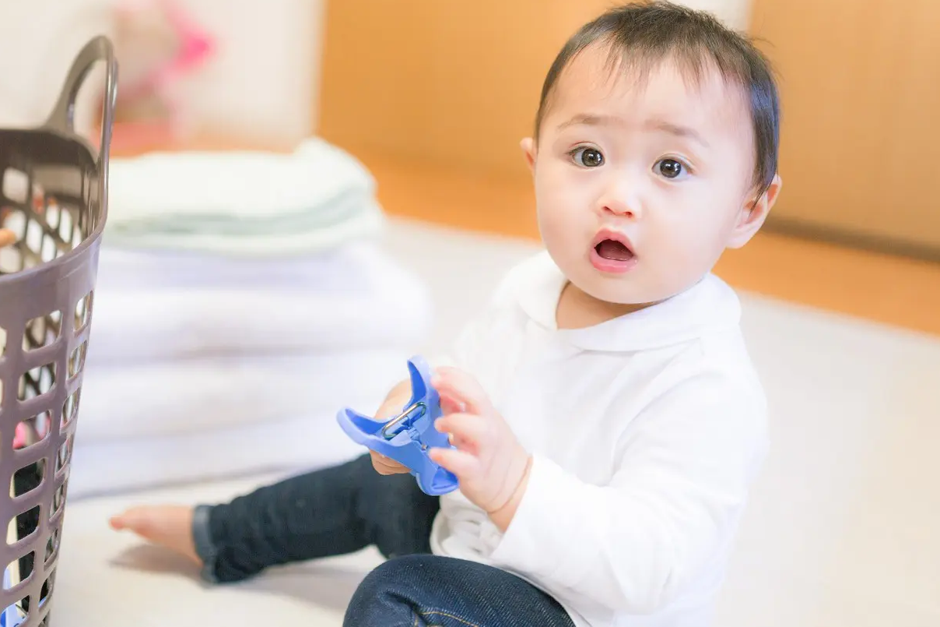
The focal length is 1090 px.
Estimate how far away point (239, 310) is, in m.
1.04
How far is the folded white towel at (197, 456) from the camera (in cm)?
106.6
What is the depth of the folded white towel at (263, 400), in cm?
104.2
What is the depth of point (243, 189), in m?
1.06
